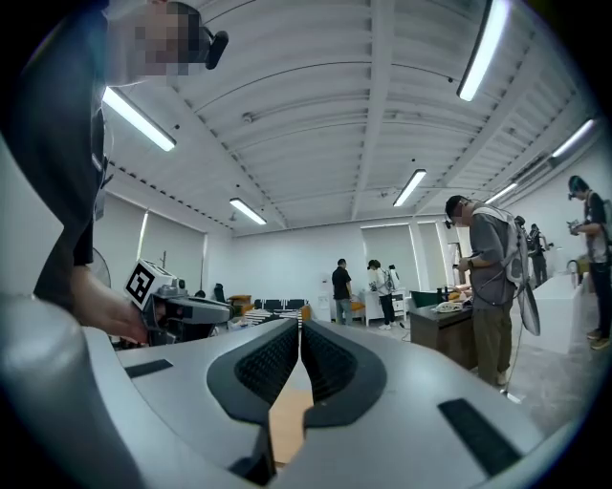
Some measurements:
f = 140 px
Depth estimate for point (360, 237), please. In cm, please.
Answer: about 379.2 centimeters
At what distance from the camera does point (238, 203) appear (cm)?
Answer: about 231.9 centimeters
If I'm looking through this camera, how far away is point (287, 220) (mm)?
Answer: about 4052 millimeters
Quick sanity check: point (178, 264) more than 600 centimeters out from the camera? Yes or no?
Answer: no
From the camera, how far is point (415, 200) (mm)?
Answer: about 3081 millimeters
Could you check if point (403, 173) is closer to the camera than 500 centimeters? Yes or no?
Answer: yes
